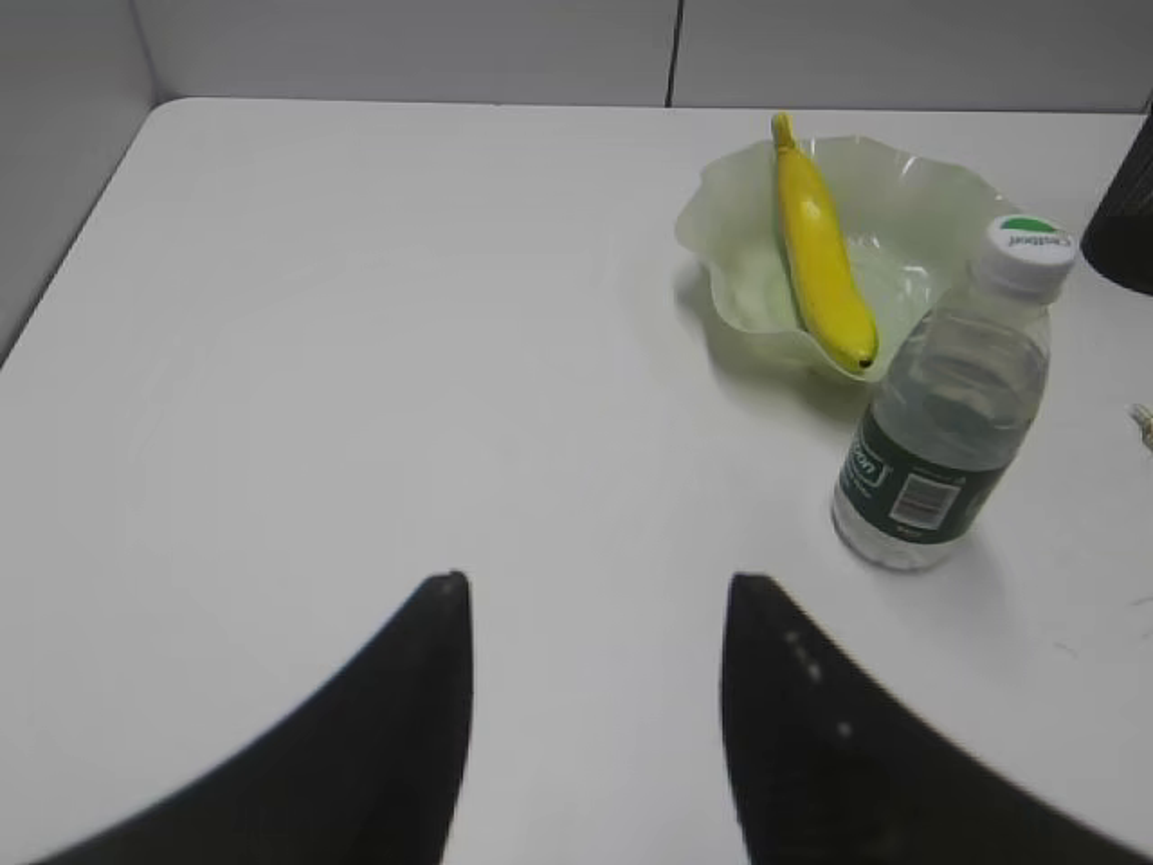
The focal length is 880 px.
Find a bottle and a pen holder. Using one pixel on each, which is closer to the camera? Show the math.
Bottle: at (950, 413), depth ≈ 34.6 cm
Pen holder: at (1119, 235), depth ≈ 55.8 cm
Depths: 34.6 < 55.8
Closer to the camera: bottle
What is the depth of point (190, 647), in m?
0.373
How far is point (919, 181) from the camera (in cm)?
56.3
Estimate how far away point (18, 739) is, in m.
0.343
